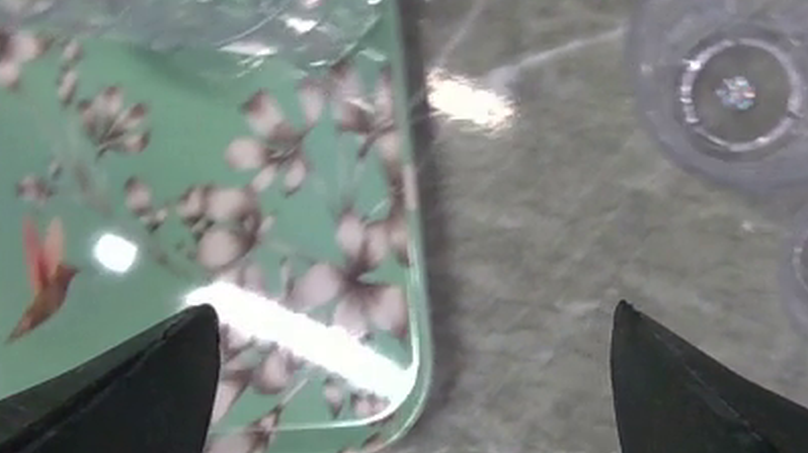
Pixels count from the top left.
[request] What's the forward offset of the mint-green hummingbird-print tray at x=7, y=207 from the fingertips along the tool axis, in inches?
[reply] 7.5
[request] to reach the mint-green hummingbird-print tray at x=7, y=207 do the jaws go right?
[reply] nope
